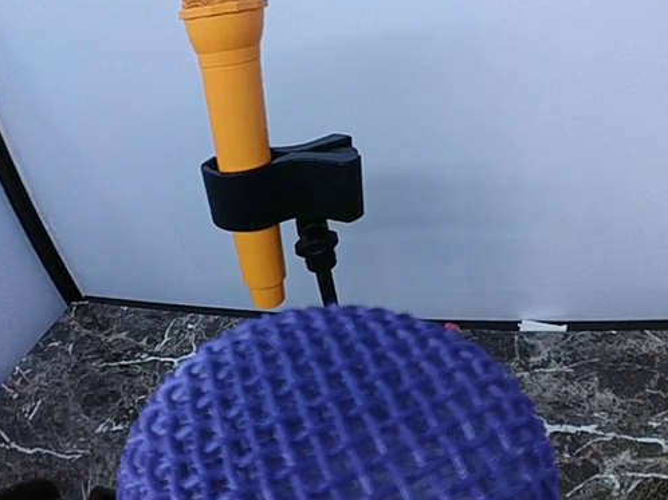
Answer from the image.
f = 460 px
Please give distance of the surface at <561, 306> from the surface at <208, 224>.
Looks like 48.7 cm.

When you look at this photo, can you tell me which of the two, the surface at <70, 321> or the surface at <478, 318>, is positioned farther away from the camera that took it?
It would be the surface at <70, 321>.

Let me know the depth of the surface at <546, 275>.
About 51.9 cm.

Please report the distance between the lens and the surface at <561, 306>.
54.0 cm or so.

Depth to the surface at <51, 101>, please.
57.8 cm from the camera.

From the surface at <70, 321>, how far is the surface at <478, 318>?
~69.9 cm

